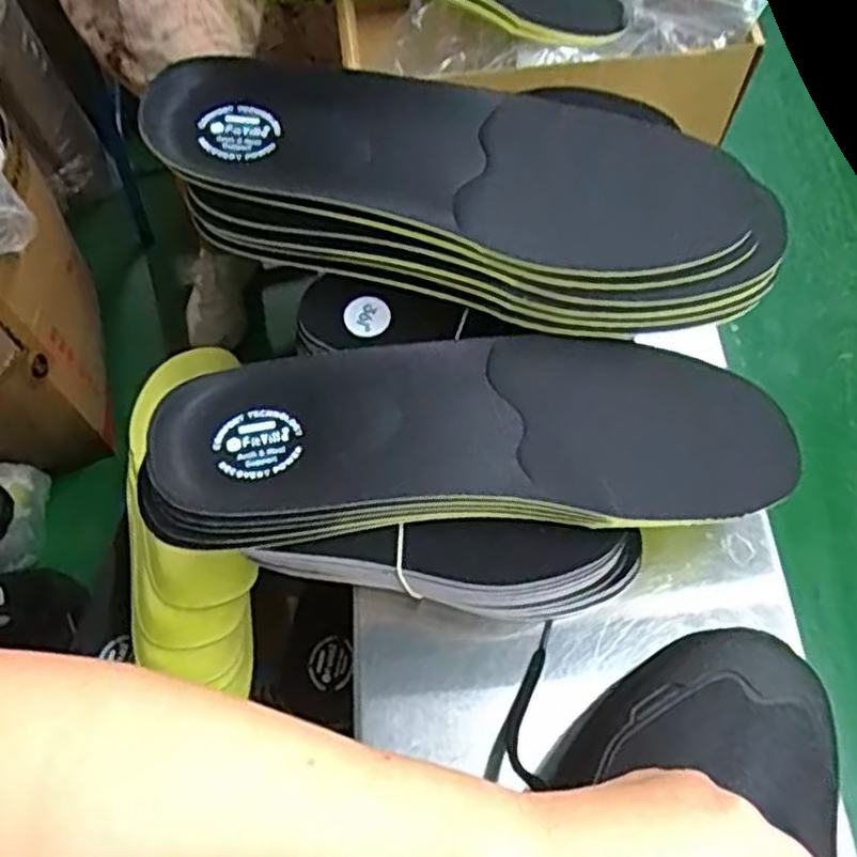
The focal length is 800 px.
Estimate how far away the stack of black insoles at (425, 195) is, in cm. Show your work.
Opposite edges: (140, 134), (782, 264)
Real span ≈ 34.2 cm
Span in pixels = √((782 − 140)² + (264 − 134)²) = 655 px
Depth = focal length × real span ÷ span in pixels = 800 × 34.2 ÷ 655 = 41.8 cm
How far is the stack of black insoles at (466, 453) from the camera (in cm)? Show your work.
Opposite edges: (142, 462), (791, 423)
Real span ≈ 31.8 cm
Span in pixels = √((791 − 142)² + (462 − 423)²) = 650 px
Depth = focal length × real span ÷ span in pixels = 800 × 31.8 ÷ 650 = 39.1 cm
